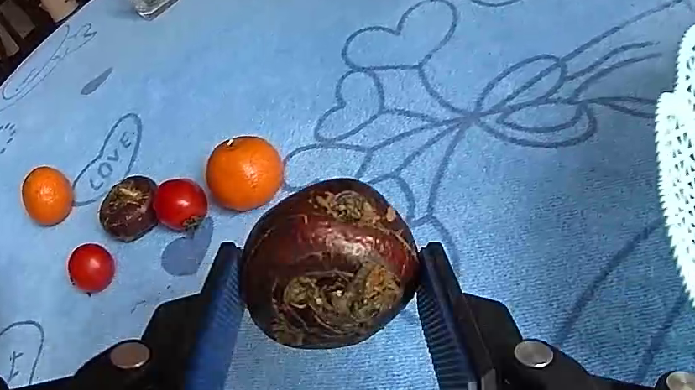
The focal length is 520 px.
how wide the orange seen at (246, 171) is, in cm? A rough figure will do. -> 4 cm
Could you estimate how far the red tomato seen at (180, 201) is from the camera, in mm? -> 261 mm from the camera.
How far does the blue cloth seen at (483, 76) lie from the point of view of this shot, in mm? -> Maybe 266 mm.
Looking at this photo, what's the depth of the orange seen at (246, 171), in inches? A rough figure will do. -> The camera is 10 in from the orange seen at (246, 171).
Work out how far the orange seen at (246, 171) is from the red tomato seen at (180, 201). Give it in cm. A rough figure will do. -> 4 cm or so.
